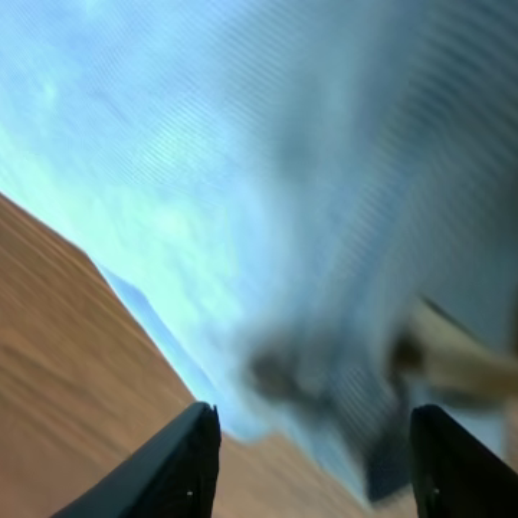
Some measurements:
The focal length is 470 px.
[request] How far forward until the jaws are level with the light blue garment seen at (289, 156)?
[reply] 2.3 in
[request] In end-effector terms, how much left/right and up/down until the tool tip points at the light blue garment?
[reply] left by 0.3 in and up by 1.7 in
